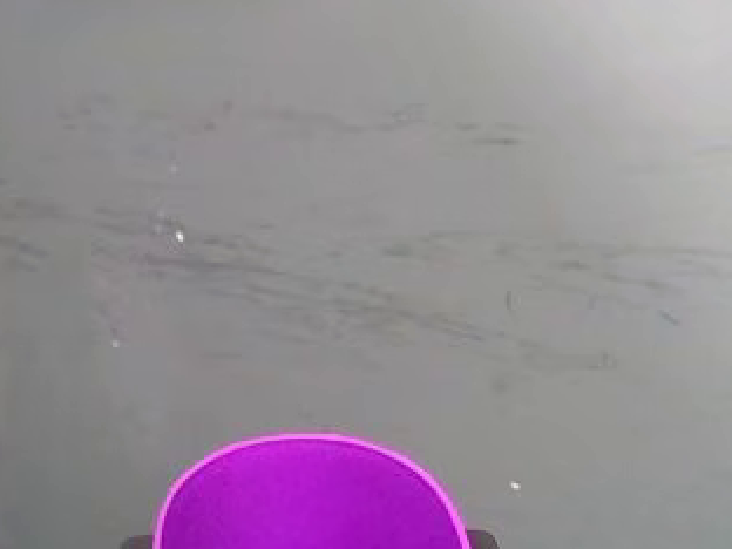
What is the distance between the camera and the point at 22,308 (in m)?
0.948

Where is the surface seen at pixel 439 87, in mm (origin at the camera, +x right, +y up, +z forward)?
(50, 129, 653)

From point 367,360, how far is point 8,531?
55.9 cm

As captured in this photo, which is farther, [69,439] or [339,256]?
[69,439]

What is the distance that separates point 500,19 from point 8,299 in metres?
0.615

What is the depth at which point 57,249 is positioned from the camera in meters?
0.903

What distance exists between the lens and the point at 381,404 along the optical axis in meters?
0.717

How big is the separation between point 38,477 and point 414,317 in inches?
20.30

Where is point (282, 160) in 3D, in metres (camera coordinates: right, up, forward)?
(-0.067, 0.091, 0.735)

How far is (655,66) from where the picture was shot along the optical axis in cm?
57.6

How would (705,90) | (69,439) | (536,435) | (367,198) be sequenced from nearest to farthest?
(705,90), (536,435), (367,198), (69,439)

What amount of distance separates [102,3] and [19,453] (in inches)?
19.58

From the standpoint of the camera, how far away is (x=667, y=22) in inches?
22.38

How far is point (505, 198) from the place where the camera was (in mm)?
638

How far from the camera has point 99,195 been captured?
0.859 meters

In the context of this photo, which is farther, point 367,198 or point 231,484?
point 367,198

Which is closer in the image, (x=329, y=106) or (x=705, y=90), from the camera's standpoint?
(x=705, y=90)

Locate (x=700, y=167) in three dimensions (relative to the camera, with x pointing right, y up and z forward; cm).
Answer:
(19.3, 6.3, 57.0)

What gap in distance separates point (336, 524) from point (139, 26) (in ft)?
2.325

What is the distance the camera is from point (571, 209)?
0.616 metres

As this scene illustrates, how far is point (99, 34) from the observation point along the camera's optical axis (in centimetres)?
82.8

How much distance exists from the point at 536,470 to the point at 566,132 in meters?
0.230

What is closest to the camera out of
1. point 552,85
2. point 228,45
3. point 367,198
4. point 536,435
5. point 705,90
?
point 705,90
